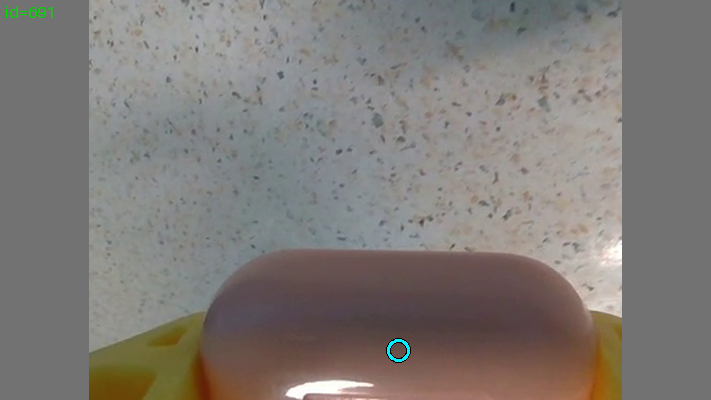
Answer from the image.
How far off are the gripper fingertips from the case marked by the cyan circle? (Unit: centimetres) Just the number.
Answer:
2.4
